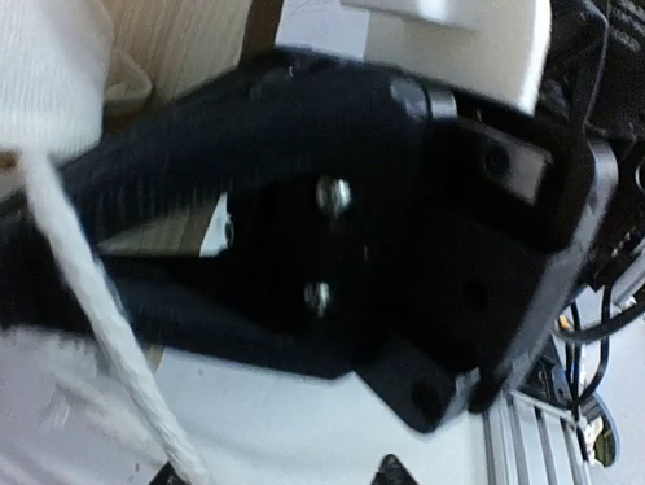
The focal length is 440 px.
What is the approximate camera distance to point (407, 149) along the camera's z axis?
0.074 m

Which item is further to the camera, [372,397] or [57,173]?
[372,397]

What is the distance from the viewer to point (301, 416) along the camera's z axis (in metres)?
0.209

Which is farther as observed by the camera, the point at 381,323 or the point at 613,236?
the point at 613,236

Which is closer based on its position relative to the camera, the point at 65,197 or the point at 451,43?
the point at 65,197

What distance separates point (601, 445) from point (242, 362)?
0.338 metres

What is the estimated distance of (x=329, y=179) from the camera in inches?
3.02

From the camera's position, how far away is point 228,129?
0.065 meters

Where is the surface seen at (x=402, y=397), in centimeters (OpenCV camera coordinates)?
(1.7, 3.3, 8.9)

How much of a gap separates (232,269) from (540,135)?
0.226 feet

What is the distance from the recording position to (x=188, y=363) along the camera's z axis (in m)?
0.202

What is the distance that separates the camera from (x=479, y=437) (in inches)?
9.90

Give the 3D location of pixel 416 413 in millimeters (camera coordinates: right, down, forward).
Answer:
(20, 35, 87)

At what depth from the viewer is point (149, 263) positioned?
0.278ft

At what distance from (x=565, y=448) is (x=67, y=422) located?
1.018 feet

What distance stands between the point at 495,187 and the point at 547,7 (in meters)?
0.043

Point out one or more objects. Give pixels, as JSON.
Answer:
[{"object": "white cord", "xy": [100, 317]}]

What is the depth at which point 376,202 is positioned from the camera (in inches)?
3.04
